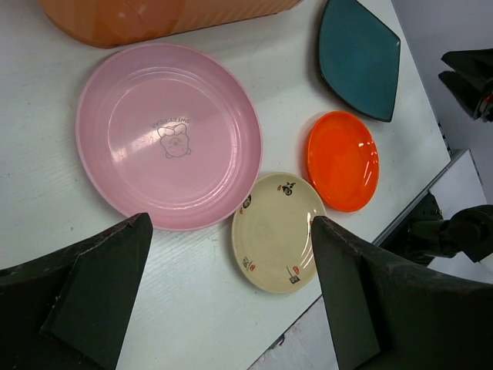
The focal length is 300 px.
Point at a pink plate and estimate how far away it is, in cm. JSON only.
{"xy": [168, 134], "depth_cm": 33.3}
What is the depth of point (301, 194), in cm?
41.1
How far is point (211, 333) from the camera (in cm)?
34.1
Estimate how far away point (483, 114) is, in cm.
41.3
